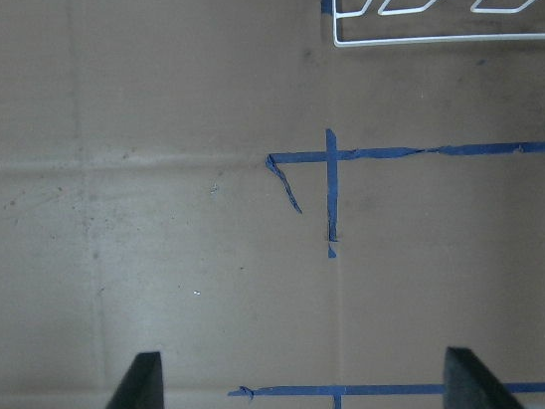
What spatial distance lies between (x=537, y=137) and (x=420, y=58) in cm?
13.7

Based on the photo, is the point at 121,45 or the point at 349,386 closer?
the point at 121,45

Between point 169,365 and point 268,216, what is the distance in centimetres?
19.0

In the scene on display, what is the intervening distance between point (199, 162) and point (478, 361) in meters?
0.36

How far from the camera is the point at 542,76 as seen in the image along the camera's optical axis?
44.0 cm

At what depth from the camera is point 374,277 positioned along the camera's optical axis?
469 mm

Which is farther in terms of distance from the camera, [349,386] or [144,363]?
[349,386]

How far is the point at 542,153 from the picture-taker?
44.8 cm

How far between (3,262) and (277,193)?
29.8 cm

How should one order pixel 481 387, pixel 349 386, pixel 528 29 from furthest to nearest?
pixel 349 386 → pixel 528 29 → pixel 481 387

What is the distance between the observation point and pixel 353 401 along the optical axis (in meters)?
0.48

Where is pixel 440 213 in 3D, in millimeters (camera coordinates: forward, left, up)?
(459, -165, -9)

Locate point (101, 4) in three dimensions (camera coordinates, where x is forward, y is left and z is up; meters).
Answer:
(0.449, 0.168, 0.197)

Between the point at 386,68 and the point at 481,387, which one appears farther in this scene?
the point at 386,68

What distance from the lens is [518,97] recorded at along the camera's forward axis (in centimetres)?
44.3

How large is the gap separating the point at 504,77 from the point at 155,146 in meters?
0.35

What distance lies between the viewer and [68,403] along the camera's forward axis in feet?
1.64

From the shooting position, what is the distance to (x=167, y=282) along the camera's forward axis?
47.9 cm

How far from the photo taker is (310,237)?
0.47 meters

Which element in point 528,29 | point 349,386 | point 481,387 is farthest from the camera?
point 349,386

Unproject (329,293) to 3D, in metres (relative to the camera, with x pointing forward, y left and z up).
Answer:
(0.473, -0.058, -0.090)

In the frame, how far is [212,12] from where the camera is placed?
0.45 m

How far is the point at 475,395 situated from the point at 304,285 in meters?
0.35
